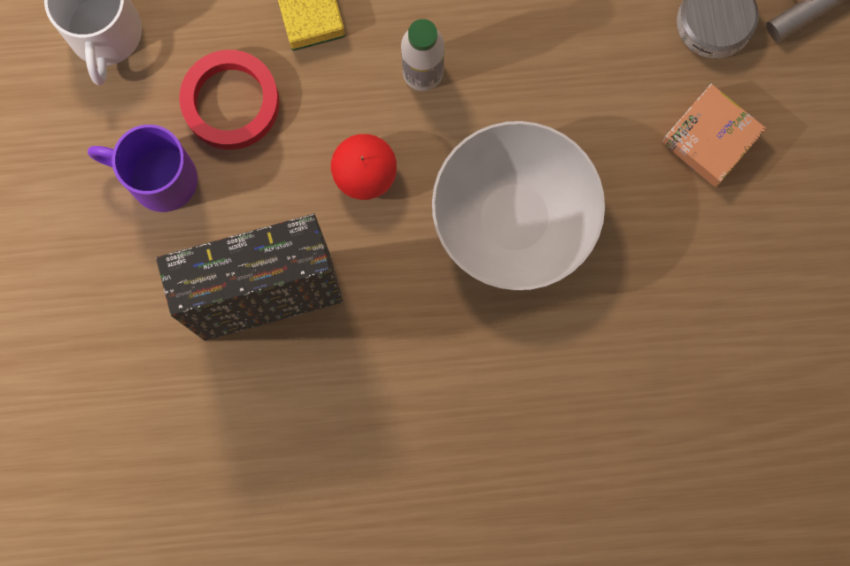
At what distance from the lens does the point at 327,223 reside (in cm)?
155.5

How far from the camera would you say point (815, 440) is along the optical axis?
4.980 ft

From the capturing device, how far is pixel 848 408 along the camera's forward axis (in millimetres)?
1523

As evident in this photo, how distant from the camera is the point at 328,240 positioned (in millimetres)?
1552

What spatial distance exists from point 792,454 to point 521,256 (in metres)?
0.36

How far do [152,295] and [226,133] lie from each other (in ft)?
0.63

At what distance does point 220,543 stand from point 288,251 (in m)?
0.36

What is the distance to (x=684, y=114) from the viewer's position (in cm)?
154.3

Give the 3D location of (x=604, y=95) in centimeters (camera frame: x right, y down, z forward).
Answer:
(19.9, -20.8, 157.7)

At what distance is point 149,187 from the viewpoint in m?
1.56

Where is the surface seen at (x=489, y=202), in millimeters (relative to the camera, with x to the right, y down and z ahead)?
(70, -87, 1555)

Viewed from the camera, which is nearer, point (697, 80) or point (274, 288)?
point (274, 288)

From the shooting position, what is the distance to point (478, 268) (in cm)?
151.4

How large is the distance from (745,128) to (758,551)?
1.482ft

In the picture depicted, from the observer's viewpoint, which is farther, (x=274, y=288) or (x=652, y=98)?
(x=652, y=98)

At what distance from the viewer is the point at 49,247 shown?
1552mm

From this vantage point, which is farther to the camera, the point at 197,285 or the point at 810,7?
the point at 810,7

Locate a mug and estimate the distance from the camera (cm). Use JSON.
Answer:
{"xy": [92, 20], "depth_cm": 158.7}
